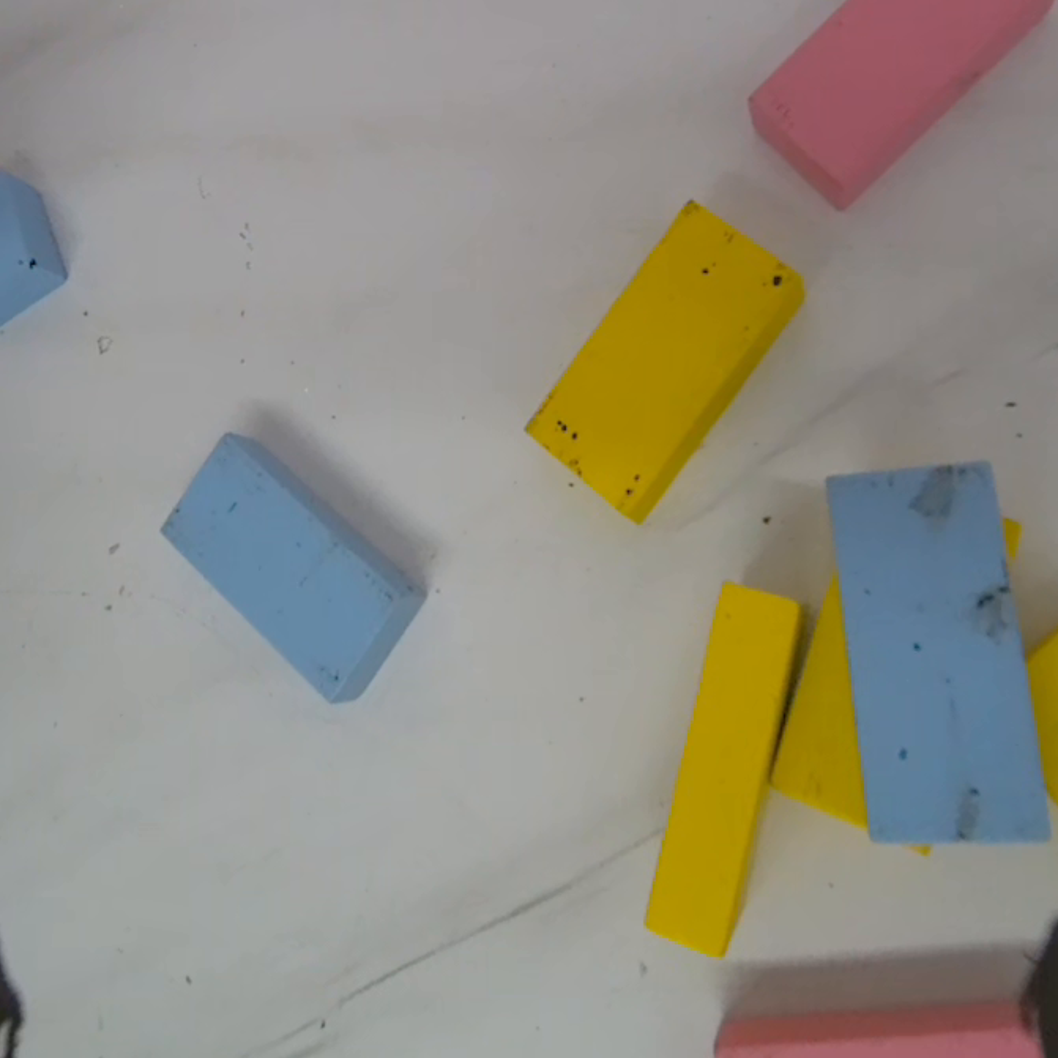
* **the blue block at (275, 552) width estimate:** 1.2 in
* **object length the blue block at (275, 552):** 2.5 in
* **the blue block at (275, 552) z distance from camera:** 9.7 in
